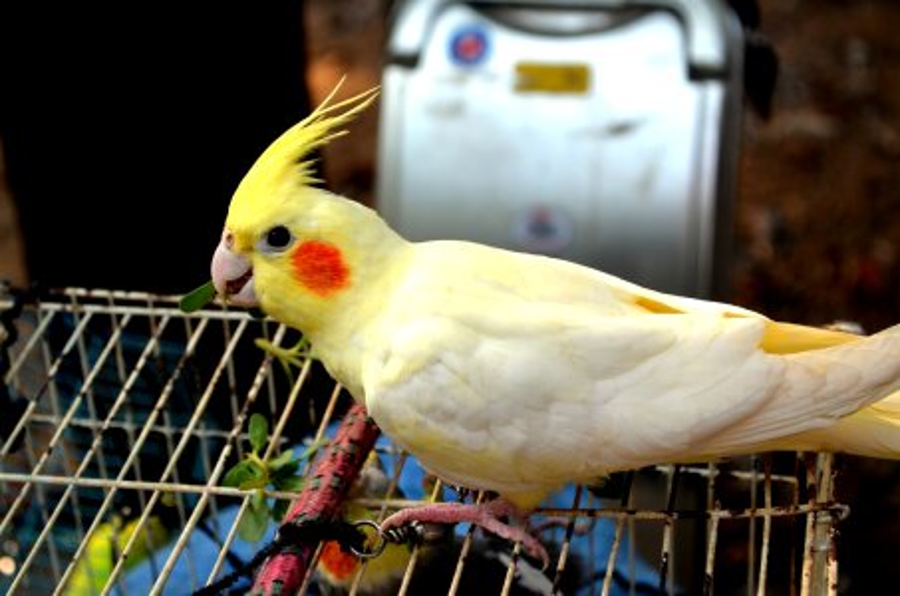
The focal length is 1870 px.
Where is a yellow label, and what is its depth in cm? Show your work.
Location: (553, 78)
Edge pixels: (517, 76), (589, 78)
Size in the image = √((589 − 517)² + (78 − 76)²) = 72 px
Real size ≈ 5.0 cm
Distance = focal length × real size ÷ size in the image = 1870 × 5.0 ÷ 72 = 129.9 cm
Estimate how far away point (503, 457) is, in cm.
80.7
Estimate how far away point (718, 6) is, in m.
1.28
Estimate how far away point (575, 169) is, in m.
1.30
